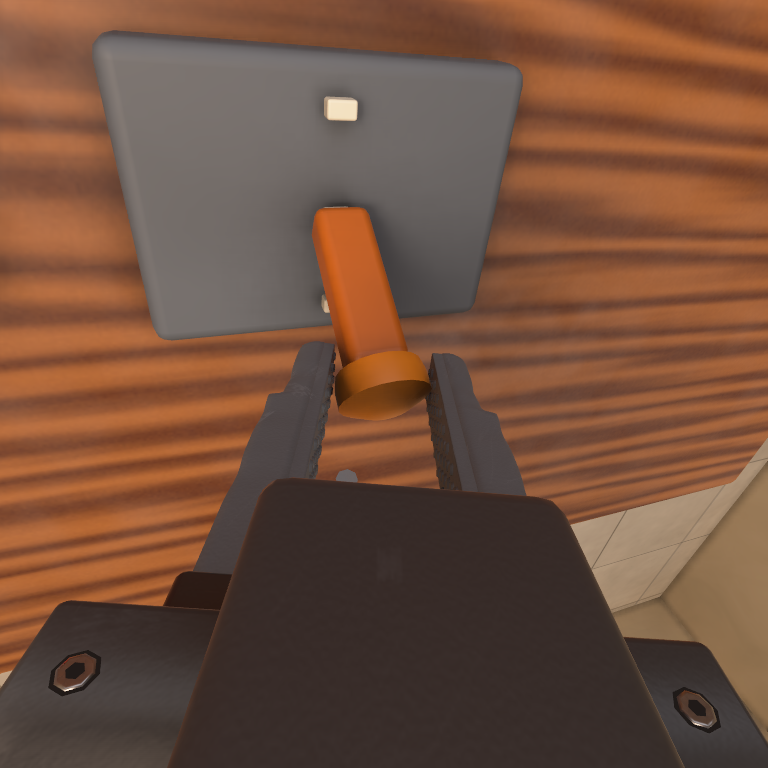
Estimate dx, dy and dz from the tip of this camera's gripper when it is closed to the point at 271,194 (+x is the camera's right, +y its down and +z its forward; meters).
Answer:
(-0.038, -0.061, 0.003)

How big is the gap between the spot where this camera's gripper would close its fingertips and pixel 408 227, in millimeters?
64

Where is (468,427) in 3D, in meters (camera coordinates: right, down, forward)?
(0.021, 0.011, 0.123)

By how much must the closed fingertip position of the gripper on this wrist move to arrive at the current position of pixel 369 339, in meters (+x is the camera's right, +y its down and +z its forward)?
(-0.004, -0.009, -0.015)

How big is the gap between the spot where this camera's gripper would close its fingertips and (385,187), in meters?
0.07

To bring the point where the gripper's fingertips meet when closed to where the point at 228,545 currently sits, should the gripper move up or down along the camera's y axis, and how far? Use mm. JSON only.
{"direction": "down", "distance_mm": 31}

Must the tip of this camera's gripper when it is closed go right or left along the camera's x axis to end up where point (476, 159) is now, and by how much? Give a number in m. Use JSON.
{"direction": "right", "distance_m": 0.036}

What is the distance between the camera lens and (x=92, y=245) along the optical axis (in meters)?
0.18

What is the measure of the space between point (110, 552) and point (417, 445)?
0.615ft

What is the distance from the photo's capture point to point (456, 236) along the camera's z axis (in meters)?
0.20

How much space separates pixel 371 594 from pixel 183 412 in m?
0.22

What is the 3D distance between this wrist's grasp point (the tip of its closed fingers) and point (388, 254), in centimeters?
5.7

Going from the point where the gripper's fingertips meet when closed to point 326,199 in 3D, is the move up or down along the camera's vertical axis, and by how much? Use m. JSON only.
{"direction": "up", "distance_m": 0.062}

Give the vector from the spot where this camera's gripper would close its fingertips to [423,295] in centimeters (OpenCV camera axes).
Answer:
(1.8, -3.4, 4.9)

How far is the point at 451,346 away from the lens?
27.1cm

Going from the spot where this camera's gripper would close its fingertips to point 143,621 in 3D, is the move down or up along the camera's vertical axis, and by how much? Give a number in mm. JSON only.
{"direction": "down", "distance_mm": 32}

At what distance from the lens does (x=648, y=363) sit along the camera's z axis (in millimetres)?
339

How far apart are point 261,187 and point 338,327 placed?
57 millimetres

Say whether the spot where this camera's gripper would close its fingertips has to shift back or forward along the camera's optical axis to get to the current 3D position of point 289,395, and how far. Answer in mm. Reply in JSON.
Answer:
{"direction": "back", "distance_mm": 40}

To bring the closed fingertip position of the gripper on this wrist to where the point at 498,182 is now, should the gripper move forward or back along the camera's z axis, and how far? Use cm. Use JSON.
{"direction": "forward", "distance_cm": 2.9}
